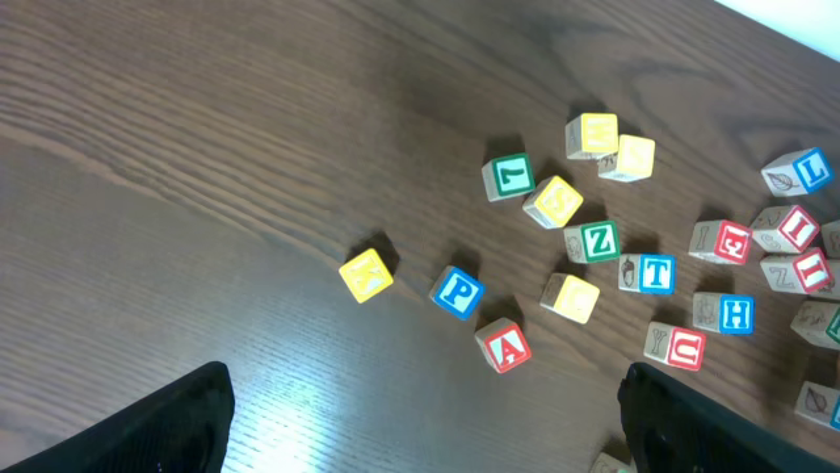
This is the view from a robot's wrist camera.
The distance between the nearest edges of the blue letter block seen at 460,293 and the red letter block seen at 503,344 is 0.020 m.
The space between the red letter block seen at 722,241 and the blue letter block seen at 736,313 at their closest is 0.026 m.
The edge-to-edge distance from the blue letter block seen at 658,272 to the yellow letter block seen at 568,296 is 0.034 m.
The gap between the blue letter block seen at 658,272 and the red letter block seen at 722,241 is 0.033 m.
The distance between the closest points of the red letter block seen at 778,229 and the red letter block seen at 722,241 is 0.023 m.
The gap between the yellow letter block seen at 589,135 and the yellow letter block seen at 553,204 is 0.029 m.
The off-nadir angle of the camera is 6 degrees.
